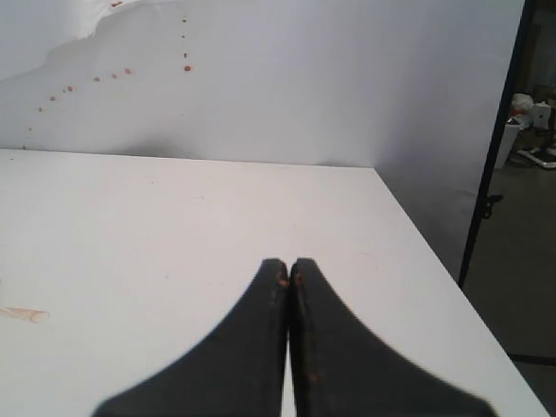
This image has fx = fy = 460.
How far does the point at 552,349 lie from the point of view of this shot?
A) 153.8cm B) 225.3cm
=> A
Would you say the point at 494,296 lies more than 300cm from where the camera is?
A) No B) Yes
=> A
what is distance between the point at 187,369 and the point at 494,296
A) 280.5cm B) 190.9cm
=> B
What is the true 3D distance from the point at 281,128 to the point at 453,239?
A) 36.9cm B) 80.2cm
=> A
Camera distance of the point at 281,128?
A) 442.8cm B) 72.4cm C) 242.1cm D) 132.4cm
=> B
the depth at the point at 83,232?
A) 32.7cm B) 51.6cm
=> B
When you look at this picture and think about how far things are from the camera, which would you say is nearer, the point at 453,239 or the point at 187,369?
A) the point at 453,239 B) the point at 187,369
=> B
